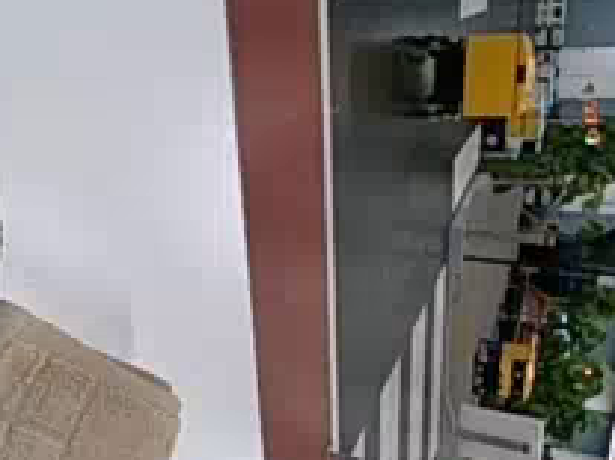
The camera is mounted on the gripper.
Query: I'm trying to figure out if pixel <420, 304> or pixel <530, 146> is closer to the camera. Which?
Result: pixel <420, 304>
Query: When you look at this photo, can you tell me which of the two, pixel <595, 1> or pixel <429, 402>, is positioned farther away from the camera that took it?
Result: pixel <595, 1>
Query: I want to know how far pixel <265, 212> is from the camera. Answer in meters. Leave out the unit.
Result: 2.57
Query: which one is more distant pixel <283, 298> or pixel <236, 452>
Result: pixel <283, 298>
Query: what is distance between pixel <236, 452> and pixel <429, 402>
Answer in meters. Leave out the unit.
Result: 5.98
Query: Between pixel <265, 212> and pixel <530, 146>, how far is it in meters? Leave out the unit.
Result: 6.82
